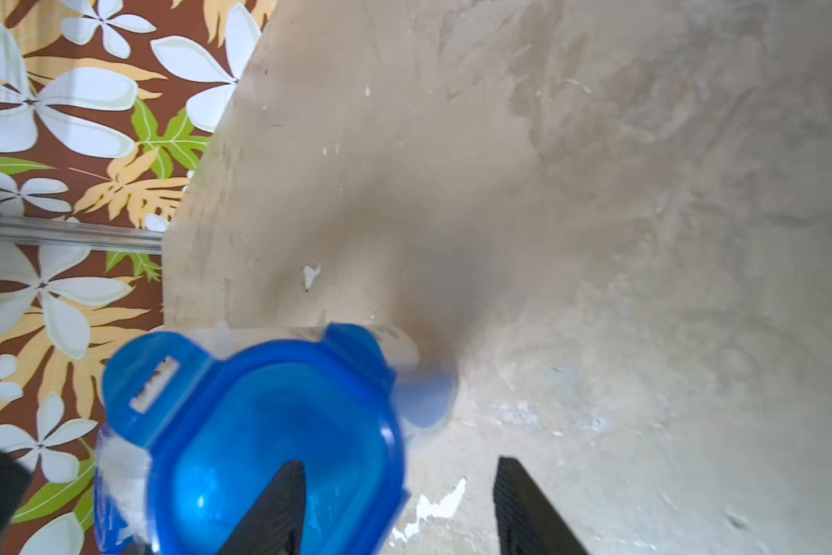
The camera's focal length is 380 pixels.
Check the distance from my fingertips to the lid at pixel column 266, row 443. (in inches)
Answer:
About 2.4 inches.
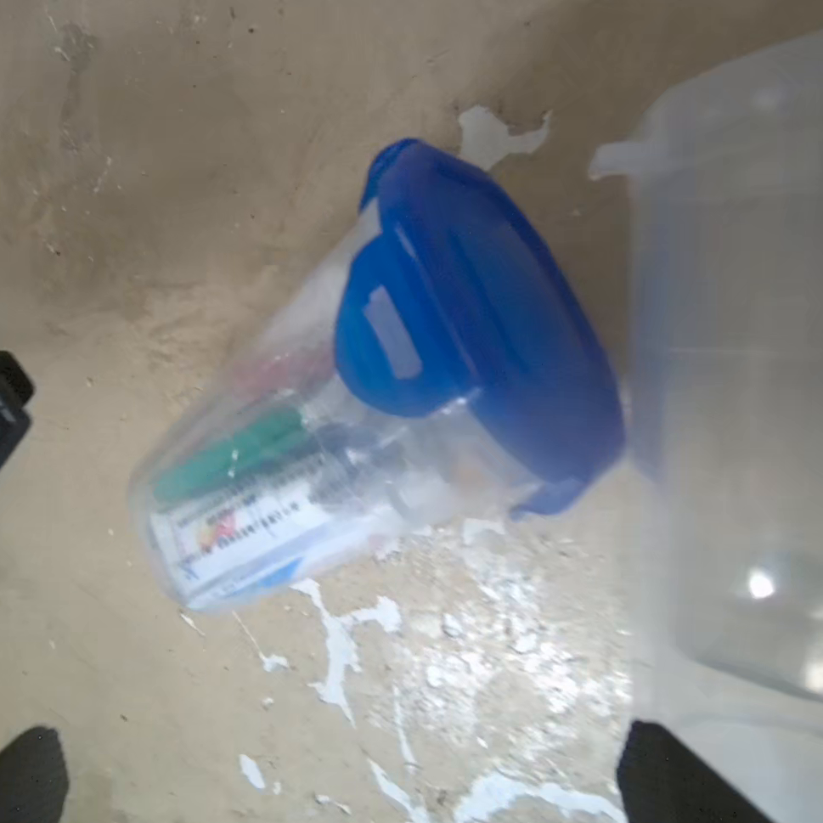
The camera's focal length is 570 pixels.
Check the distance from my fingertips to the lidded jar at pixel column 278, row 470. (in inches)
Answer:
About 2.9 inches.
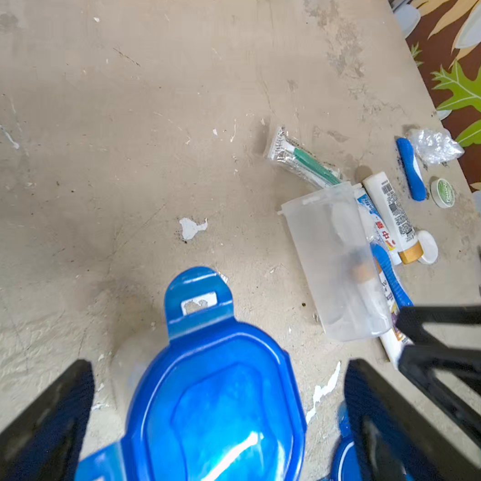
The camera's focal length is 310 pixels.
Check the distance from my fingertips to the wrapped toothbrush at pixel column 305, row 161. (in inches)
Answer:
About 12.0 inches.
